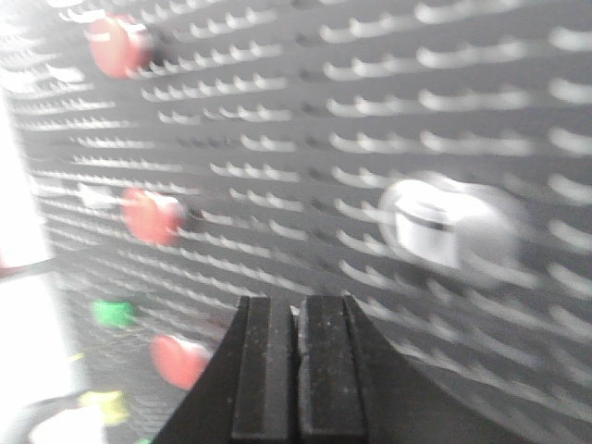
From the look of it, point (x=174, y=49) is 280 mm from the camera.
From the look of it, point (x=123, y=318) is 454 mm from the camera.
From point (x=43, y=223) to point (x=174, y=49) it is 383 mm.
Along the camera's viewing axis, point (x=359, y=173) is 213 mm out.
From point (x=359, y=173) to point (x=30, y=28) it is 372 mm.
Relative to point (x=467, y=137), point (x=43, y=223) is further back by 386 mm.
In this image, the depth of point (x=490, y=235) is roughly 175 mm.
From the lens, point (x=30, y=28) is about 421 mm away.
